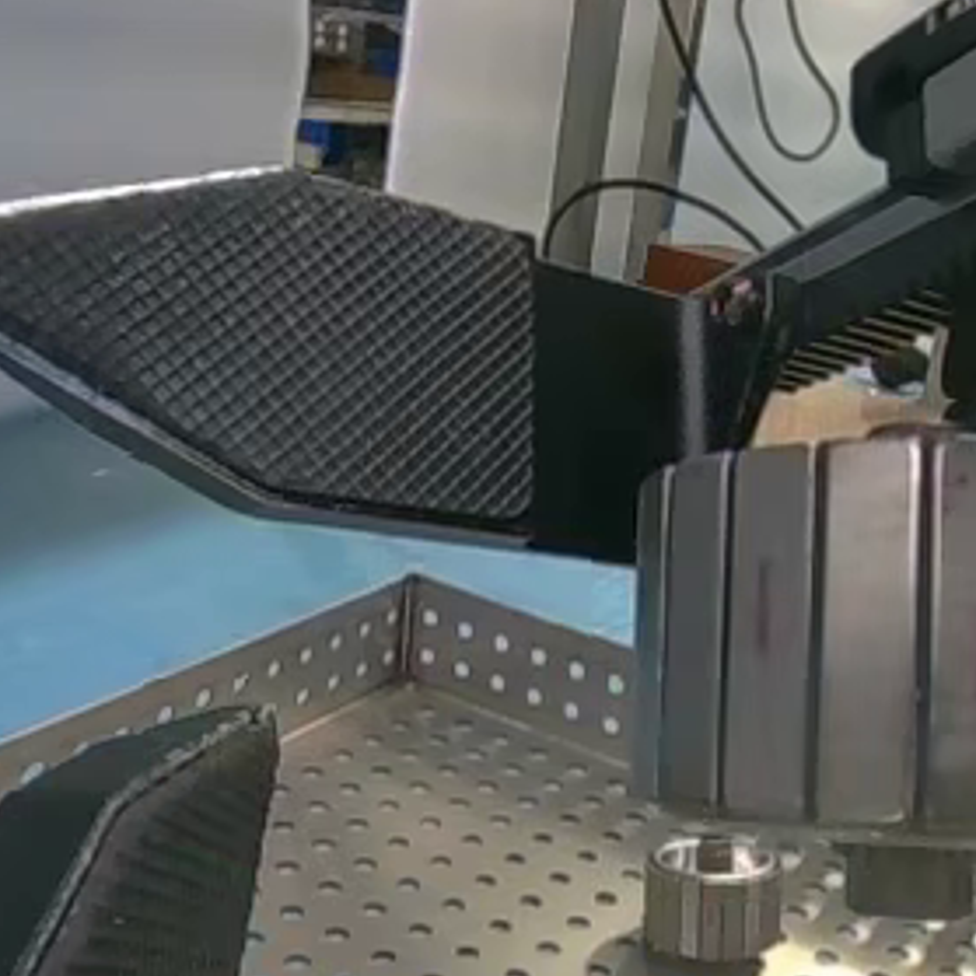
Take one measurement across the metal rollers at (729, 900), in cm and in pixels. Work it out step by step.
Real size ≈ 3.4 cm
Endpoints: (647, 896), (783, 904)
Apparent size = √((783 - 647)² + (904 - 896)²) = 136 px
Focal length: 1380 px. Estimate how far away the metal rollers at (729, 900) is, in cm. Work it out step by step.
Depth = focal length × real size / apparent size = 1380 × 3.4 / 136 = 34.5 cm
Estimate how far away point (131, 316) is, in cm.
9.8
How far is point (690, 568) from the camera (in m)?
0.089
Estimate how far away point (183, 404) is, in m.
0.100
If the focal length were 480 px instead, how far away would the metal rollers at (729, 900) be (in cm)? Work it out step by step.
Depth = focal length × real size / apparent size = 480 × 3.4 / 136 = 12.0 cm
